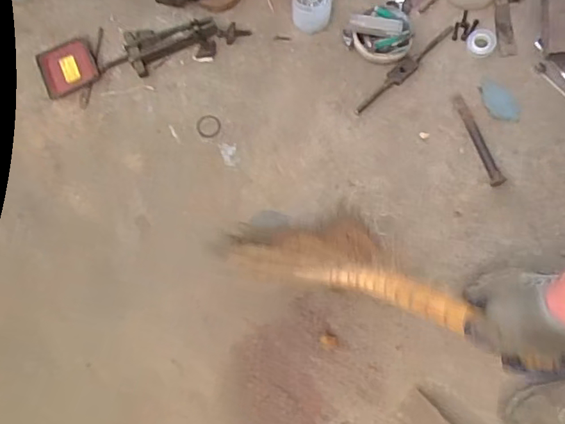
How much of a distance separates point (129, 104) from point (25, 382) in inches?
23.12

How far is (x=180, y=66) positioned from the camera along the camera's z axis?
1.127 meters

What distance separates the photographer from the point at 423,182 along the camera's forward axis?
103.9 centimetres

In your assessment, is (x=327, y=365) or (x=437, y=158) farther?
(x=437, y=158)

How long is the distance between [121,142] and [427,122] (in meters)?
0.640

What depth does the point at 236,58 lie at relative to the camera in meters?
1.117

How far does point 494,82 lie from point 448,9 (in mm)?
198

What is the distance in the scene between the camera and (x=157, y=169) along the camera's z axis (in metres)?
1.050

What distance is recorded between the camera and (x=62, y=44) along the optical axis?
3.687ft

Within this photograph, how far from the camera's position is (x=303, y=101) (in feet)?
3.592

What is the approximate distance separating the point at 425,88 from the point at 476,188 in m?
0.241

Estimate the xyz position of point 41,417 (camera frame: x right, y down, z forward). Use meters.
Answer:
(-0.437, 0.375, 0.931)

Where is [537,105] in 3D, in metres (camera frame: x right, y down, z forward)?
(0.535, -0.224, 1.075)

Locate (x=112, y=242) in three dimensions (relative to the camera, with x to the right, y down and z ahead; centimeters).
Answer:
(-34.1, 6.1, 102.7)

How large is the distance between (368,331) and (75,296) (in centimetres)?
57.1

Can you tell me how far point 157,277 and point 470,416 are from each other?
63.6cm

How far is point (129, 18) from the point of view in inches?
45.59

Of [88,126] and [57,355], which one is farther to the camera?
[88,126]

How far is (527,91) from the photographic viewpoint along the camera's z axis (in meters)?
1.084

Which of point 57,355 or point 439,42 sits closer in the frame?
point 57,355

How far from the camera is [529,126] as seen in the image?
1.059 meters
